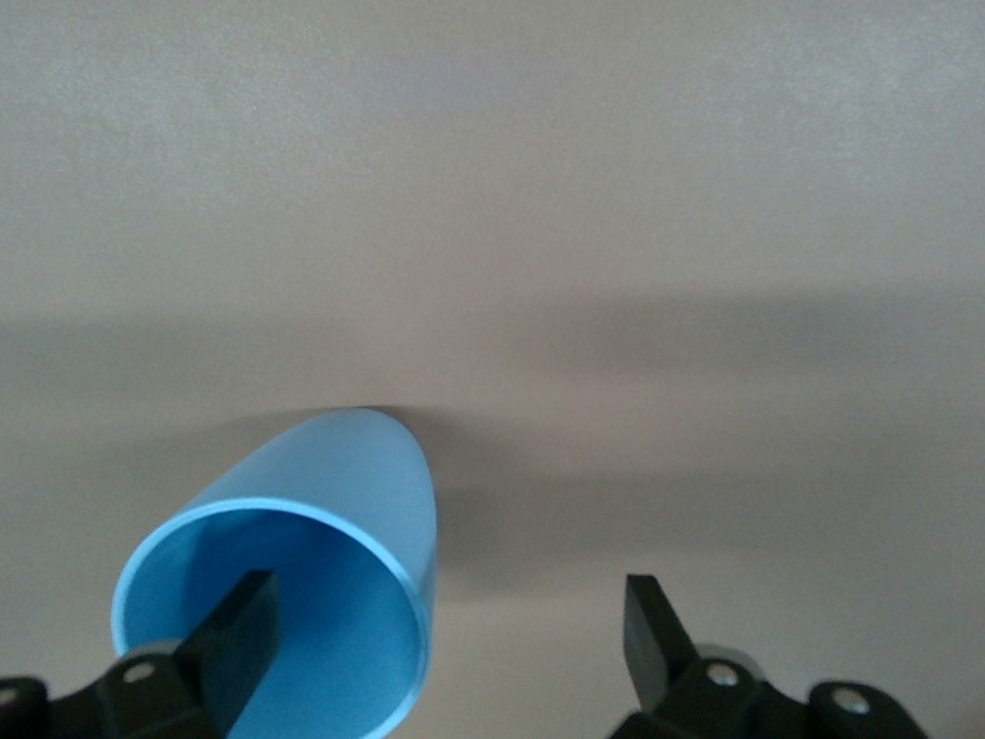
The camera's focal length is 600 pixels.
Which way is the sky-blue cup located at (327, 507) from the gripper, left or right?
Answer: That's left.
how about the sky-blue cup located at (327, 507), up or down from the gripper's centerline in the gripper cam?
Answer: Shift up.
